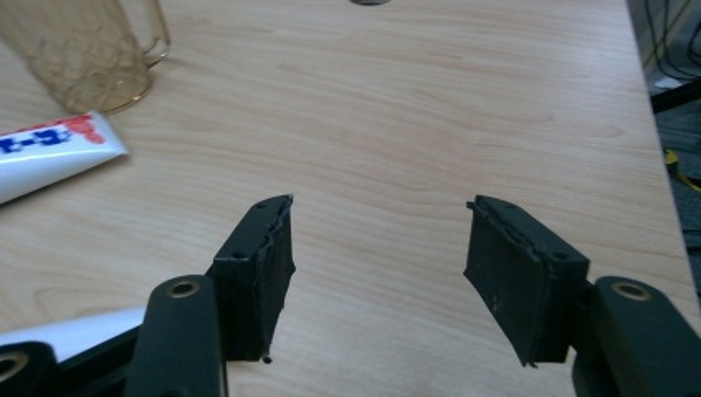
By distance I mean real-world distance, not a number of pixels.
The estimated distance from the spot at pixel (x=400, y=204) to the spot at pixel (x=452, y=240) is 3.5 cm.
The estimated depth of the spot at pixel (x=407, y=70) from the camera is 29.0 cm.
The spot at pixel (x=424, y=85) sits deeper in the scene than the spot at pixel (x=407, y=157), by 4.8 cm.
Between the spot at pixel (x=554, y=159) and the spot at pixel (x=452, y=240), the one more in the foreground is the spot at pixel (x=452, y=240).
